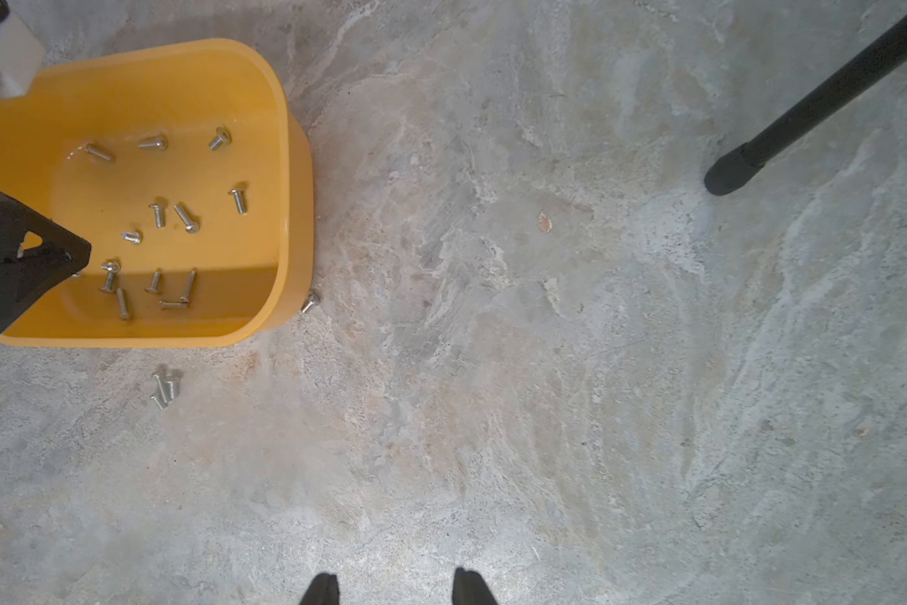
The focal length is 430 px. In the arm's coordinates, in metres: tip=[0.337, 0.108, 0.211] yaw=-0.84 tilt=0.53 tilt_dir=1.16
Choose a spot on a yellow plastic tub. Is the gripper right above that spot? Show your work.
Yellow plastic tub: pixel (183, 89)
Going straight down, the gripper lands at: (469, 431)
Offset right in the image: about -0.186 m
Offset up in the image: about 0.209 m
Image right, in the arm's axes = (cos(yaw), sin(yaw)) = (cos(-0.84), sin(-0.84)) = (0.667, -0.745)
Image up, in the arm's axes = (-sin(yaw), cos(yaw)) = (0.745, 0.667)
Move = offset right * image right + offset up * image up = -0.186 * (0.667, -0.745) + 0.209 * (0.745, 0.667) = (0.032, 0.278) m
New position = tip + move = (0.337, 0.108) + (0.032, 0.278) = (0.369, 0.386) m
Length of the move = sqrt(0.032^2 + 0.278^2) = 0.280 m
Lined up (within 0.02 m)? 0.280 >= 0.02, so no
